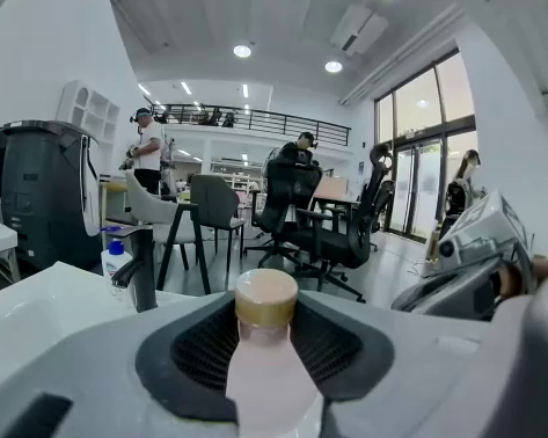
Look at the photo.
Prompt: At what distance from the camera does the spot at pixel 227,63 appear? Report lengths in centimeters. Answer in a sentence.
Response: The spot at pixel 227,63 has a depth from the camera of 462.6 centimeters.

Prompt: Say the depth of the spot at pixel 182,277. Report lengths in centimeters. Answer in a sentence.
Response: Measured from the camera, the spot at pixel 182,277 is 126.7 centimeters away.

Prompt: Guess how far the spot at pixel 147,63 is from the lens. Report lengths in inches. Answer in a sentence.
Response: Looking through the camera, the spot at pixel 147,63 is about 162.8 inches away.

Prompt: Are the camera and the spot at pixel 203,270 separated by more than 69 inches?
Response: No.

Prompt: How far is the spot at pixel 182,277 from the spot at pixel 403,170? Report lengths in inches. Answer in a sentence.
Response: A straight line from the spot at pixel 182,277 to the spot at pixel 403,170 would be 220.5 inches long.

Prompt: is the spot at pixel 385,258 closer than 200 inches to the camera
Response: Yes.

